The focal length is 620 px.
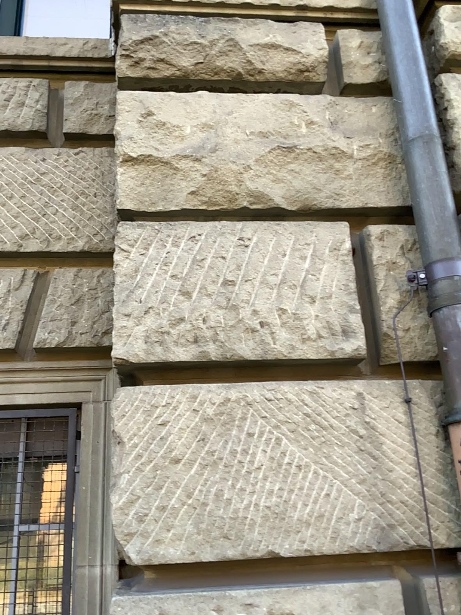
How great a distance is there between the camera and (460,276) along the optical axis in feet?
5.79

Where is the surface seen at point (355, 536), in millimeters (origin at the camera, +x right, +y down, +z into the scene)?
(320, 586, 1635)

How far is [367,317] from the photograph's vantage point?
1.86m

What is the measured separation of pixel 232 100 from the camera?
2.07 metres

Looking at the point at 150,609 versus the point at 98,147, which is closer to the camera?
the point at 150,609

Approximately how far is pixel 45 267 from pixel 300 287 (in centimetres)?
93

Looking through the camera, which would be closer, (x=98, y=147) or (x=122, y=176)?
(x=122, y=176)

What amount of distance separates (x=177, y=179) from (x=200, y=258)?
0.30 m

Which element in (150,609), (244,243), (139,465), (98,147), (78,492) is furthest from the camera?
(98,147)

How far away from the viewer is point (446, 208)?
185 cm

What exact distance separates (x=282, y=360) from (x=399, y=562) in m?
0.62

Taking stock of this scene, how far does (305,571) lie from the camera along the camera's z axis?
1.69m

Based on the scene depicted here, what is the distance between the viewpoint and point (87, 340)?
2.14 m

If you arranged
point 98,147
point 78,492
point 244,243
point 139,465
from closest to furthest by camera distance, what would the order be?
point 139,465, point 244,243, point 78,492, point 98,147

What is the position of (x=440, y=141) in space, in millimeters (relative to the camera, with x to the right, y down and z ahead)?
(668, -528, 1968)

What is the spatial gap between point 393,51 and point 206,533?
5.33 feet

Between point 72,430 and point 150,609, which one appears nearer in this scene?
point 150,609

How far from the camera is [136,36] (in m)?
2.08

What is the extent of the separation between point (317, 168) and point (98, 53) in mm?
1116

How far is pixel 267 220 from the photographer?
6.31 ft

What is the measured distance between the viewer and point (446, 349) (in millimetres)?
1733

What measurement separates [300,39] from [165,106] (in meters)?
0.56

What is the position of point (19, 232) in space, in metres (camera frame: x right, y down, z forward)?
(-0.76, -0.27, 2.21)
